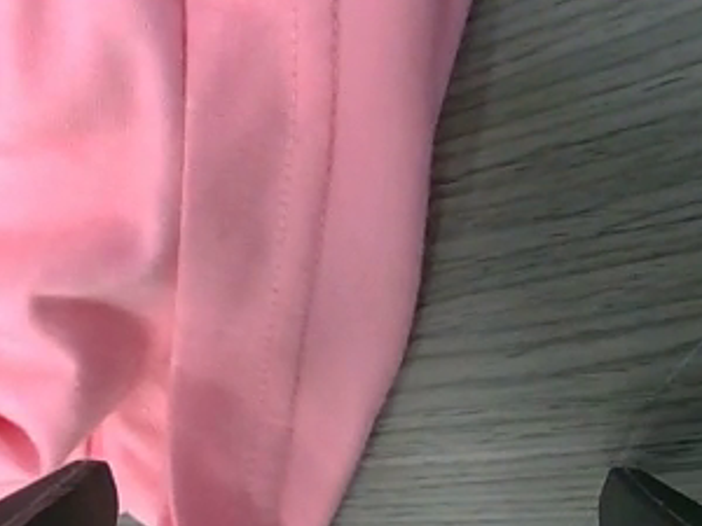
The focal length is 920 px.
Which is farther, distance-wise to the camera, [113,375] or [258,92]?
[113,375]

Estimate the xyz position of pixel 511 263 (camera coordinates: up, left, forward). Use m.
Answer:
(0.000, -0.026, 0.150)

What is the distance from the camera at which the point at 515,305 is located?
0.498 feet

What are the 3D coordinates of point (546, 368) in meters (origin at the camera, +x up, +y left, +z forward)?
(-0.018, -0.033, 0.152)

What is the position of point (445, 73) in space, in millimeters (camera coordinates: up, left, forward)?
(28, -14, 143)

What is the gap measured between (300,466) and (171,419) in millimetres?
26

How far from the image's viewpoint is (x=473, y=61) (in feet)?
0.475

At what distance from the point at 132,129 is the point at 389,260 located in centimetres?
4.6

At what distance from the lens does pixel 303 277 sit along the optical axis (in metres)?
0.152

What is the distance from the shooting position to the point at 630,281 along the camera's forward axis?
5.56 inches

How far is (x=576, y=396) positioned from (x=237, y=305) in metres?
0.058

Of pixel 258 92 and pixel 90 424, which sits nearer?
pixel 258 92

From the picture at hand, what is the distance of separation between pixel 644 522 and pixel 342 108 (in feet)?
0.244

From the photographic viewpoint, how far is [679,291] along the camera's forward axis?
0.138 m

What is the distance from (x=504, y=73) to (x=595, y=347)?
0.148ft

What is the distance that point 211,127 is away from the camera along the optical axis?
0.467 feet

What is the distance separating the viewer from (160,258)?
0.509ft

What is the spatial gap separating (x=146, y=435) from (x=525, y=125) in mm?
97

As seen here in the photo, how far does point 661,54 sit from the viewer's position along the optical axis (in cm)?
13.1

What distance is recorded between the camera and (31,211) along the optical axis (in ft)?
0.521

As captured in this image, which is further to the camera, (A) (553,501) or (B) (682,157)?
(A) (553,501)
